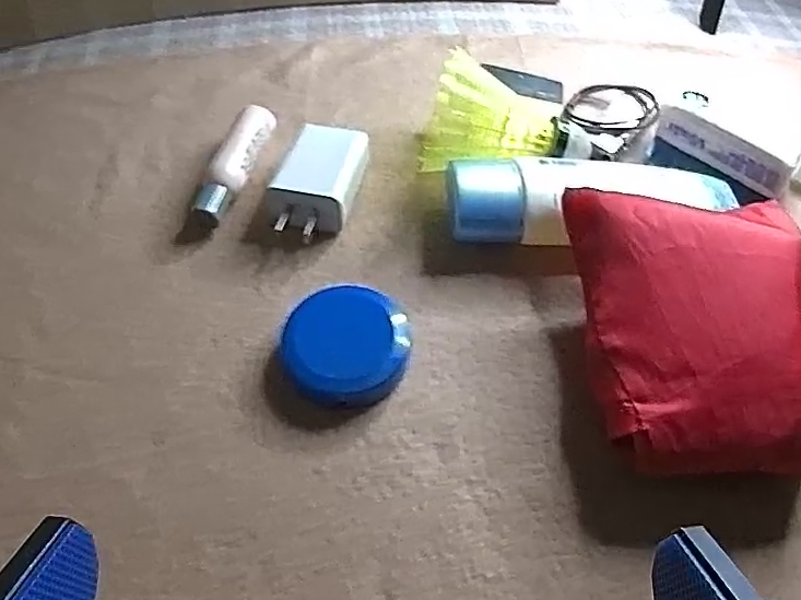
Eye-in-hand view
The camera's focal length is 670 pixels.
If the blue round lid stays put, which way does the blue-capped tube go to reach it, right or left? Format: JSON
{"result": "left"}

With respect to the white charger located at (316, 184), what is the relative position of the yellow shuttlecock located at (483, 118) along the camera's left/right, up/down and forward/back axes? [cm] Count right and down and forward as positive. Format: JSON
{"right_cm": 7.4, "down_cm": -3.1, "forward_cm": 0.0}

one word, left or right: which side of the blue-capped tube is the small pink bottle on in the picture? Format: JSON
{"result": "left"}

Tell me: right or left, which way does the red pouch have to move to be centred across the width of the photo? Format: JSON
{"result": "left"}

